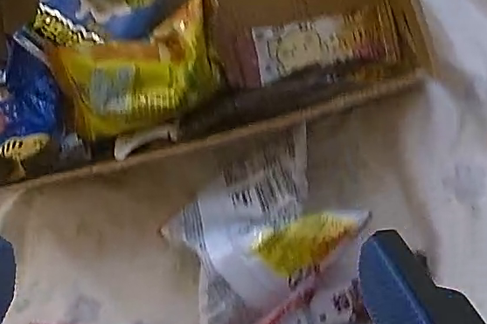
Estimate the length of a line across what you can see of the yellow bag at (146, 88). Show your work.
Real span ≈ 4.4 cm
Edges: (129, 41), (160, 125)
Span in the image = √((160 - 129)² + (125 - 41)²) = 90 px
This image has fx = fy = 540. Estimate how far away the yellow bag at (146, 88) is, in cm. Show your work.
Depth = focal length × real span / span in the image = 540 × 4.4 / 90 = 26.4 cm
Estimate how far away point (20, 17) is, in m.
0.396
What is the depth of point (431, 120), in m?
0.262
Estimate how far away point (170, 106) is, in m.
0.260
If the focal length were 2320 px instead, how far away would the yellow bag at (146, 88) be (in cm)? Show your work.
Depth = focal length × real span / span in the image = 2320 × 4.4 / 90 = 113.4 cm
